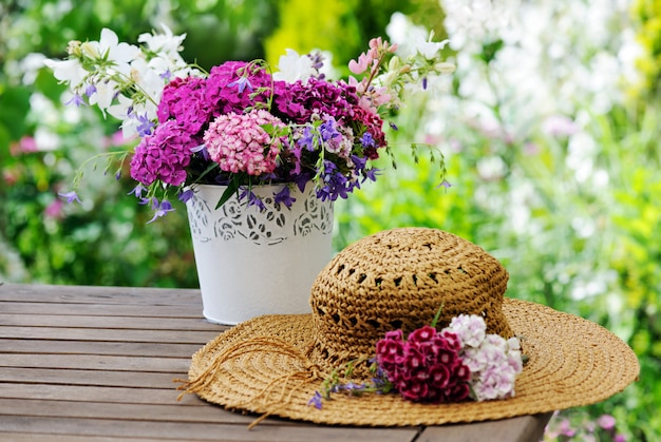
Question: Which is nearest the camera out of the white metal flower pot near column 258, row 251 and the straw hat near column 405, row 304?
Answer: The straw hat.

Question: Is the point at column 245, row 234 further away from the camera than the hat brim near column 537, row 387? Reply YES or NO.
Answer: YES.

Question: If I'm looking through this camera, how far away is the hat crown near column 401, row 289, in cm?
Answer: 126.7 cm.

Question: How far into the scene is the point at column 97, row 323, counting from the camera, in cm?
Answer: 154.2 cm.

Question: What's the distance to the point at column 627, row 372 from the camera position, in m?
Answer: 1.290 m.

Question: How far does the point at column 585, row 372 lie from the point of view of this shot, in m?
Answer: 1.289 m.

